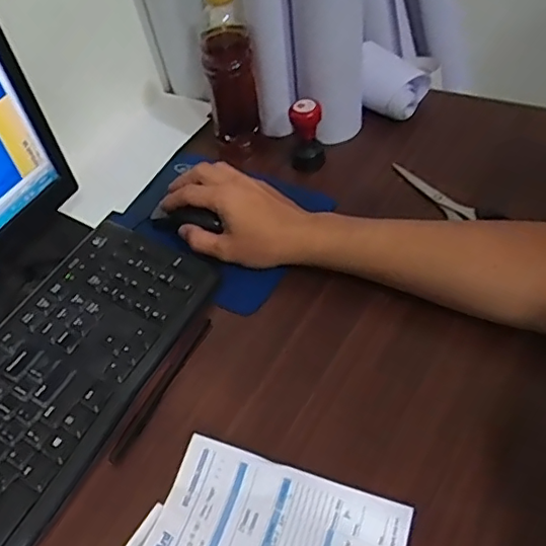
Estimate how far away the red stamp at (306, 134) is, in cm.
62.7
